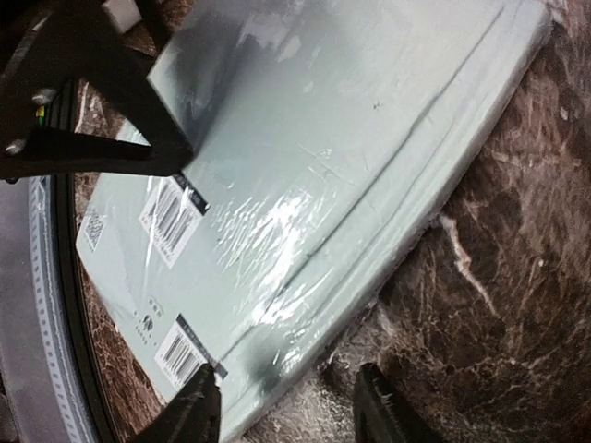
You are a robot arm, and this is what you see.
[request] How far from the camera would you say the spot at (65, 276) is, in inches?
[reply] 8.6 inches
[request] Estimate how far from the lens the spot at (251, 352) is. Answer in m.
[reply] 0.103 metres
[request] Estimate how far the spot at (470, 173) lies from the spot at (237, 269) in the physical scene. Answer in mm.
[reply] 84 millimetres
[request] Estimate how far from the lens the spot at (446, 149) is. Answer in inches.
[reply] 3.1 inches
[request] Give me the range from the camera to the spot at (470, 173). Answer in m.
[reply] 0.089 metres
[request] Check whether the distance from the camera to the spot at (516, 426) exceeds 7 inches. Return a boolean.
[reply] false
